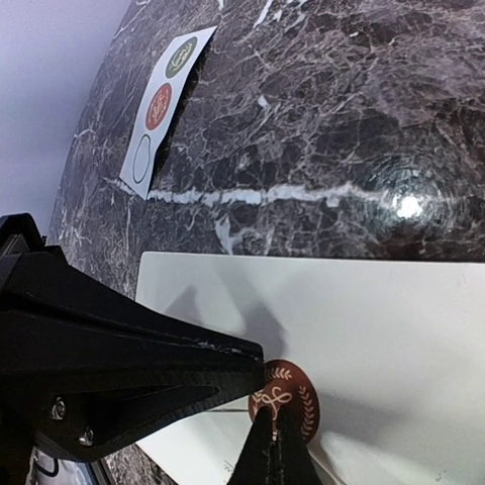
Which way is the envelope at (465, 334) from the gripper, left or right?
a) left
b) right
b
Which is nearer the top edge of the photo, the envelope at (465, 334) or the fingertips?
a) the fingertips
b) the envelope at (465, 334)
b
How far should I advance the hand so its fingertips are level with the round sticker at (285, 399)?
0.6 cm
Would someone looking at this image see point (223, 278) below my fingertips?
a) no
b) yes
a
